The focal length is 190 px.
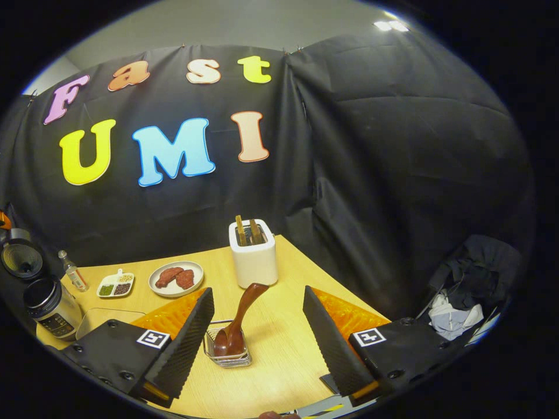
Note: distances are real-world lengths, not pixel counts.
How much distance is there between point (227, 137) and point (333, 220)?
74.8 cm

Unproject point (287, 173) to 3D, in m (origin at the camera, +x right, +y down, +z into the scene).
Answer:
(0.048, -0.236, 1.047)

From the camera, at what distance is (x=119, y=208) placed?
62.5 centimetres

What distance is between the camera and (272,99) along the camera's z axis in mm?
935

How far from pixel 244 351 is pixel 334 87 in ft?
3.868

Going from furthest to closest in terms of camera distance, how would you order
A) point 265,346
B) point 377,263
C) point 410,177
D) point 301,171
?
point 301,171
point 377,263
point 410,177
point 265,346

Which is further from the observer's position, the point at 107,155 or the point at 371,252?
the point at 371,252

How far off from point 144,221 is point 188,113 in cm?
64.4

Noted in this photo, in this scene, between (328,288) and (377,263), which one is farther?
(377,263)

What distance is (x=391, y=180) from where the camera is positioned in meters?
0.704

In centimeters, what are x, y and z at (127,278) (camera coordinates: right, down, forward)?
(-59.1, 31.1, 49.6)

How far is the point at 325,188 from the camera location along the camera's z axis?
101.8 centimetres

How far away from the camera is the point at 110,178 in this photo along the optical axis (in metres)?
0.572

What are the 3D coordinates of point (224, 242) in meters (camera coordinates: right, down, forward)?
(-0.299, 0.209, 0.970)

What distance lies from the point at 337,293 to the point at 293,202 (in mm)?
683

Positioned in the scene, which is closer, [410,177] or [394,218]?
[410,177]

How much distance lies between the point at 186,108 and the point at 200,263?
83.4cm

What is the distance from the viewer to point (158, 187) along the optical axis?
2.371 ft

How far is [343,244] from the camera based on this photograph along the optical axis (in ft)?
3.105

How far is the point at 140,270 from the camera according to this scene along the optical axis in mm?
579

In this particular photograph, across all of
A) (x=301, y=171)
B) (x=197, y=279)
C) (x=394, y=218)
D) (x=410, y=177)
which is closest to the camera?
(x=197, y=279)

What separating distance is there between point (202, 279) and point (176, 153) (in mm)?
645

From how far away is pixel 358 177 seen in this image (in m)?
0.846
